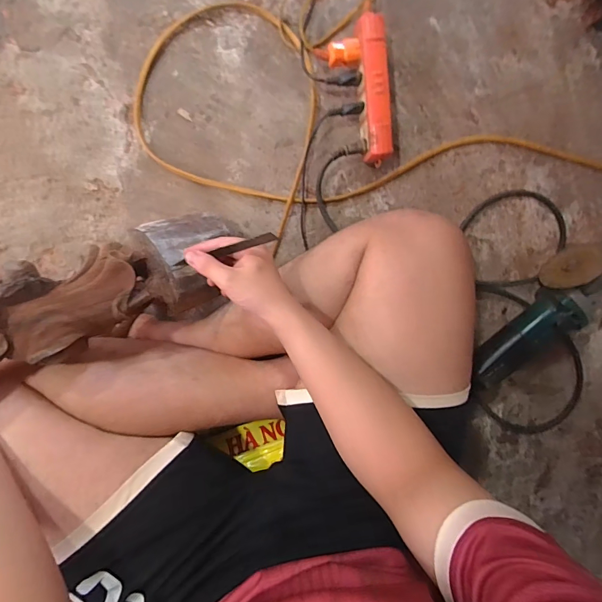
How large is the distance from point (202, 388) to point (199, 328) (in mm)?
106

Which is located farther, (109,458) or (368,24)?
(368,24)

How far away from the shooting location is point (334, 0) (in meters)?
0.56

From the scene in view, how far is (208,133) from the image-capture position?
597 mm

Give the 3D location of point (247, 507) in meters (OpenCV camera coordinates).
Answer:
(-0.068, 0.260, 0.480)

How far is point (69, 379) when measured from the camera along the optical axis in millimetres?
440

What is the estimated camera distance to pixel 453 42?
1.849ft

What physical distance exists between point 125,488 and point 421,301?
394mm

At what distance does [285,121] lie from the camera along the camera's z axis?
23.42 inches

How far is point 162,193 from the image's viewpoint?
614 millimetres

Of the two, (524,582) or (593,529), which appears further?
(593,529)

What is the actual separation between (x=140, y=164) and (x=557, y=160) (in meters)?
0.65

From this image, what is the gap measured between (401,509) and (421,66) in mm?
599

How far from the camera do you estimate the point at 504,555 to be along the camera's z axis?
0.889ft

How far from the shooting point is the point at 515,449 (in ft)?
2.15

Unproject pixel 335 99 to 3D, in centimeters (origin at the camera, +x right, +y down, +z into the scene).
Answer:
(5.4, -31.0, 58.5)

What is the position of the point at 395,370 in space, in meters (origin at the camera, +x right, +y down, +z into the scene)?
(0.108, 0.080, 0.434)

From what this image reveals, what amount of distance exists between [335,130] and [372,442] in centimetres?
46.6

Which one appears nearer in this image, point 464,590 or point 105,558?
point 464,590

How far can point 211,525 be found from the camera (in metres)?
0.46

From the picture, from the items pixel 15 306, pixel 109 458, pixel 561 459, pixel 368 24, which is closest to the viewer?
pixel 15 306

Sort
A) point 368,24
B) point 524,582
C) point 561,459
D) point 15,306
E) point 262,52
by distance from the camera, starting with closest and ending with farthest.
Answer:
point 524,582, point 15,306, point 368,24, point 262,52, point 561,459

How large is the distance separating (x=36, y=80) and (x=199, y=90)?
0.25m
